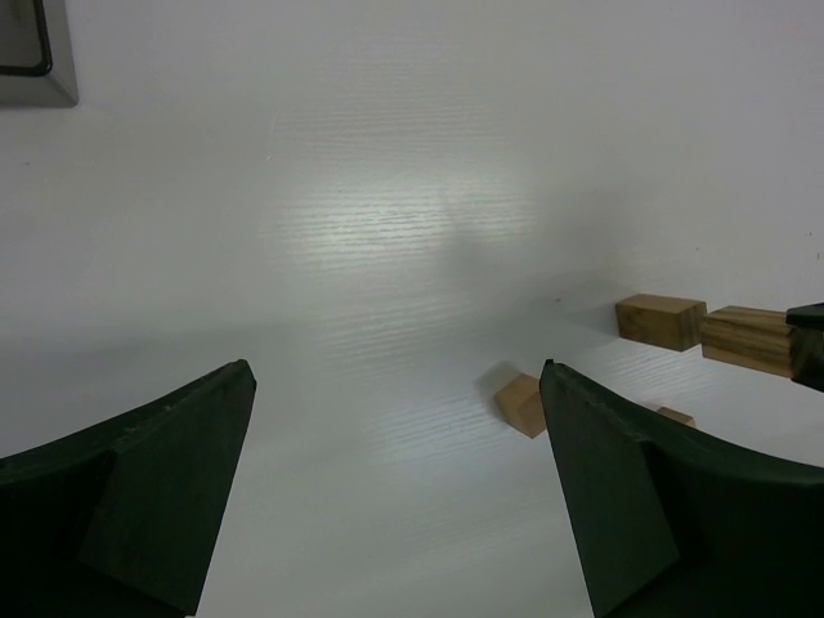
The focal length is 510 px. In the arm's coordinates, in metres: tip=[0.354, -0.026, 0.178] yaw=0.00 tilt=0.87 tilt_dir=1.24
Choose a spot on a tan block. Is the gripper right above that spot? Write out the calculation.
Tan block: at (519, 398)
Going straight down, the gripper lands at: (303, 323)
Gap right in the image ≈ 0.144 m
Gap up in the image ≈ -0.056 m
Image right, in the arm's axes = (cos(yaw), sin(yaw)) = (cos(0.00), sin(0.00)) = (1.000, 0.000)
Image up, in the arm's axes = (-sin(yaw), cos(yaw)) = (0.000, 1.000)
Move = gap right × image right + gap up × image up = 0.144 × (1.000, 0.000) + (-0.056) × (0.000, 1.000) = (0.144, -0.056) m
Goal = tip + move = (0.354, -0.026) + (0.144, -0.056) = (0.498, -0.082) m
Distance to move = √(0.144² + (-0.056)²) = 0.155 m
Lined up (within 0.02 m)? 0.155 ≥ 0.02, so no
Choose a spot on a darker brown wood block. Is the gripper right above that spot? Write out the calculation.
Darker brown wood block: at (657, 321)
Going straight down, the gripper lands at: (303, 323)
Gap right in the image ≈ 0.250 m
Gap up in the image ≈ -0.006 m
Image right, in the arm's axes = (cos(yaw), sin(yaw)) = (cos(0.00), sin(0.00)) = (1.000, 0.000)
Image up, in the arm's axes = (-sin(yaw), cos(yaw)) = (0.000, 1.000)
Move = gap right × image right + gap up × image up = 0.250 × (1.000, 0.000) + (-0.006) × (0.000, 1.000) = (0.250, -0.006) m
Goal = tip + move = (0.354, -0.026) + (0.250, -0.006) = (0.604, -0.032) m
Distance to move = √(0.250² + (-0.006)²) = 0.250 m
Lined up (within 0.02 m)? 0.250 ≥ 0.02, so no
